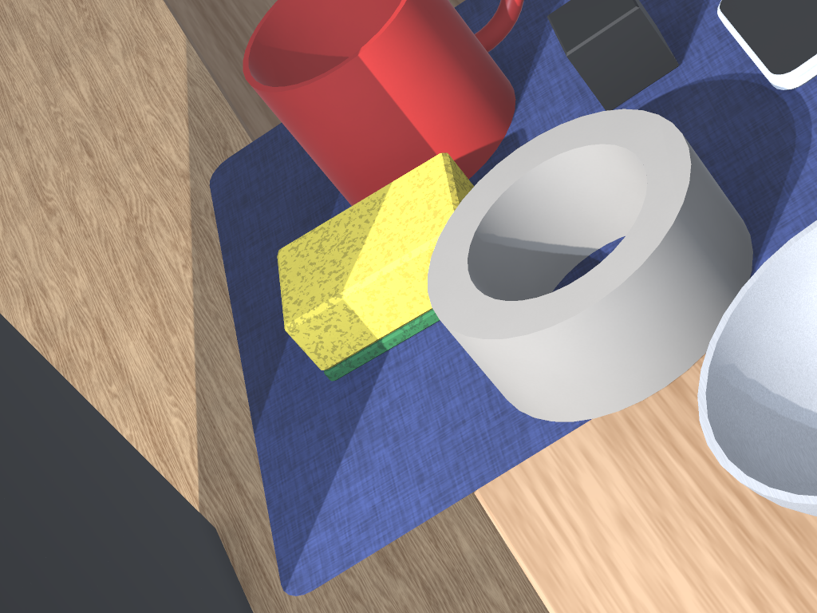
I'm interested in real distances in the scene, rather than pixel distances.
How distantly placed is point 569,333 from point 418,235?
0.125 meters

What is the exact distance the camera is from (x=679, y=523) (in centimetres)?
79.3

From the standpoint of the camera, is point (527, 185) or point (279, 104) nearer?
point (527, 185)

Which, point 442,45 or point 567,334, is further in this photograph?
point 442,45

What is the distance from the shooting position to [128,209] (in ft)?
9.366

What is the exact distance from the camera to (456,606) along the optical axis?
2.045 metres

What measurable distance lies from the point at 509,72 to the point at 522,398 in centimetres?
22.5

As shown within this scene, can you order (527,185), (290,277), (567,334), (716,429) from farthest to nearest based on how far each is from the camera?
(290,277)
(527,185)
(567,334)
(716,429)

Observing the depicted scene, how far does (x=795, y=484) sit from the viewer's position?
0.748m

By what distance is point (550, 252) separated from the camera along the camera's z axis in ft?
2.992

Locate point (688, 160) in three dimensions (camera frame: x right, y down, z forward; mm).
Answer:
(100, -52, 841)

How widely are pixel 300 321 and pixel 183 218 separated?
1843mm

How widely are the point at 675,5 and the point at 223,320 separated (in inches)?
63.08

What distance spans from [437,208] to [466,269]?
0.221 ft

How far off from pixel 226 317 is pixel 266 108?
1433 mm

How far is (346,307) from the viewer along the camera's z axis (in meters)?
0.936

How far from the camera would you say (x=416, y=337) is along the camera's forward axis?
948 mm

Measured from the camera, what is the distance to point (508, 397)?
0.875 meters

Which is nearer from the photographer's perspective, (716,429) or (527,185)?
(716,429)

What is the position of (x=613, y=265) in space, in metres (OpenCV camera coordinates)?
(0.072, -0.014, 0.824)

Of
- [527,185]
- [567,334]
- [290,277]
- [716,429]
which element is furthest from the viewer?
[290,277]

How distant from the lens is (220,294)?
2605 mm

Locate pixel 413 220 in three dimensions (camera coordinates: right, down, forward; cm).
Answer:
(0.2, -3.4, 93.9)
